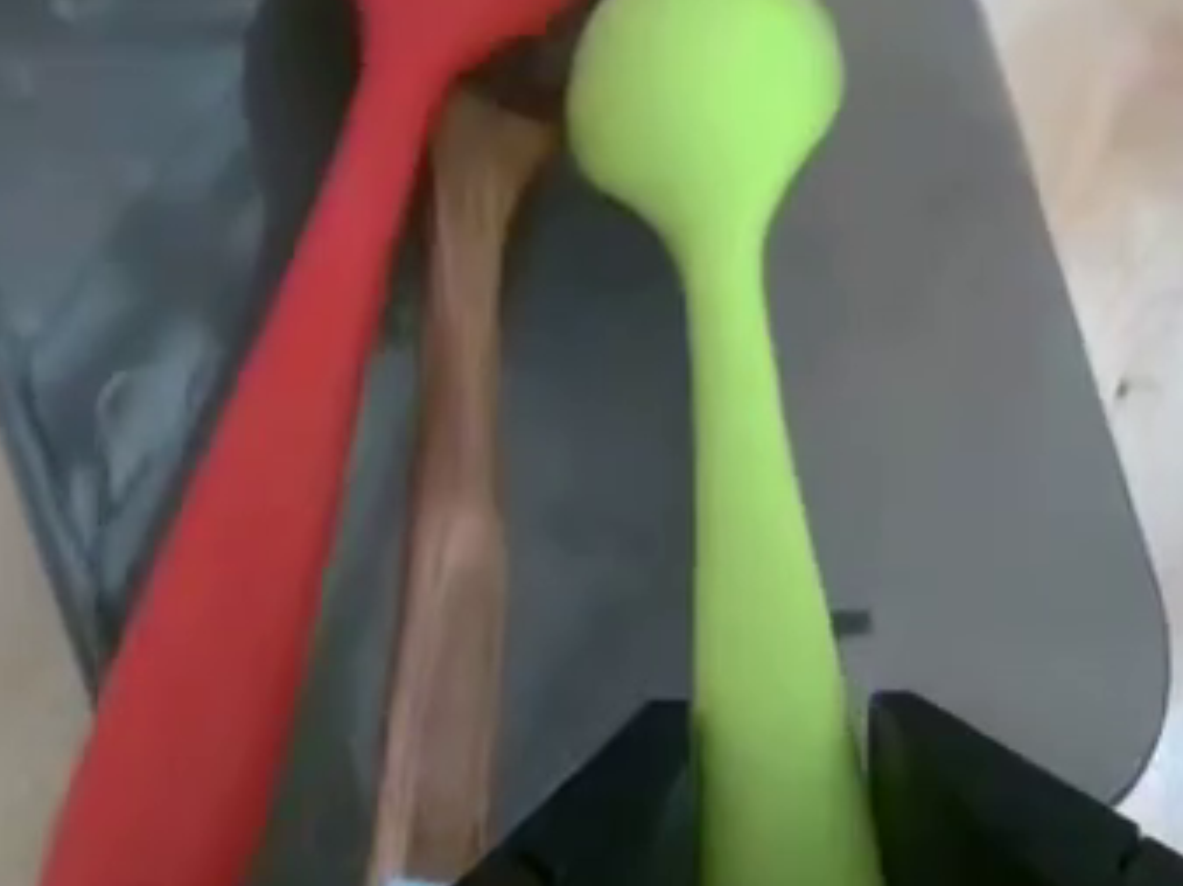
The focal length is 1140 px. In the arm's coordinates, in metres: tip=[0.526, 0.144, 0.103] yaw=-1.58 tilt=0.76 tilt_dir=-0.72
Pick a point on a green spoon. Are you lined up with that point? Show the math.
Green spoon: at (708, 71)
Going straight down, the gripper lands at: (772, 736)
Offset right in the image ≈ 0.000 m
Offset up in the image ≈ 0.079 m
Image right, in the arm's axes = (cos(yaw), sin(yaw)) = (cos(-1.58), sin(-1.58)) = (-0.009, -1.000)
Image up, in the arm's axes = (-sin(yaw), cos(yaw)) = (1.000, -0.009)
Move = offset right × image right + offset up × image up = 0.000 × (-0.009, -1.000) + 0.079 × (1.000, -0.009) = (0.079, -0.001) m
New position = tip + move = (0.526, 0.144) + (0.079, -0.001) = (0.605, 0.143) m
Distance to move = √(0.079² + (-0.001)²) = 0.079 m
Lined up (within 0.02 m)? 0.079 ≥ 0.02, so no
